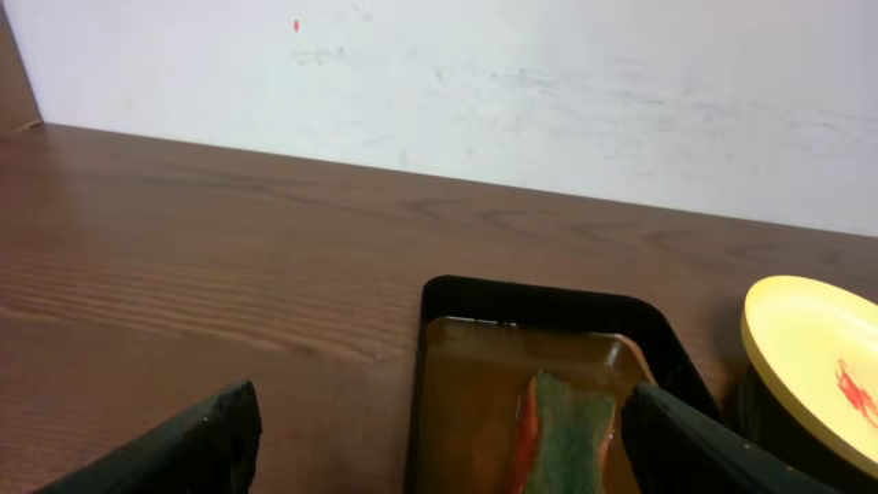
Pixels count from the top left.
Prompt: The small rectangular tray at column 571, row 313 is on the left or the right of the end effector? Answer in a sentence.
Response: From the hand's current position, the small rectangular tray at column 571, row 313 is to the right.

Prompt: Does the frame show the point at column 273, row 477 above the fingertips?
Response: No.

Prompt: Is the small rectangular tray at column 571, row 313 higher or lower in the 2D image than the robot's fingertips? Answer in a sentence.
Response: In the 2D image, the small rectangular tray at column 571, row 313 appears higher than the robot's fingertips.

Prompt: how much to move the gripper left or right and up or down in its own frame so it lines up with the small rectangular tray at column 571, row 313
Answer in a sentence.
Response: In gripper coordinates, pointing the fingers straight at the small rectangular tray at column 571, row 313 calls for a shift of 10.2 centimeters to the right and 12.9 centimeters down.

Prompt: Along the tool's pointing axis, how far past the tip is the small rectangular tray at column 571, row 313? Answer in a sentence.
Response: The forward offset of the small rectangular tray at column 571, row 313 from the gripper's fingertips along the gripper's axis is 22.3 centimeters.

